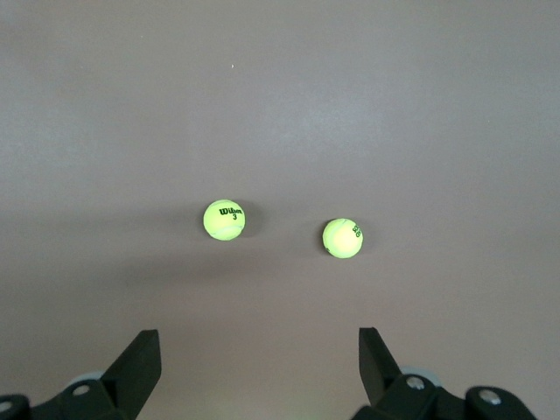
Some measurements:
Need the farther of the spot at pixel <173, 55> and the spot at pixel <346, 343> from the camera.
The spot at pixel <346, 343>
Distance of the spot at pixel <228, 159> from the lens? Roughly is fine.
0.59 m
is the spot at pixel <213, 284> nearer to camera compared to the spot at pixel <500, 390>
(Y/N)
N
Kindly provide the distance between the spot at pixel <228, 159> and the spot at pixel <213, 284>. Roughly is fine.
0.23 m
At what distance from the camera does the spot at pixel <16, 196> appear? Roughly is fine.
0.58 m
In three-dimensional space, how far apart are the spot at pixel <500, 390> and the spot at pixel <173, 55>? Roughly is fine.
0.61 m
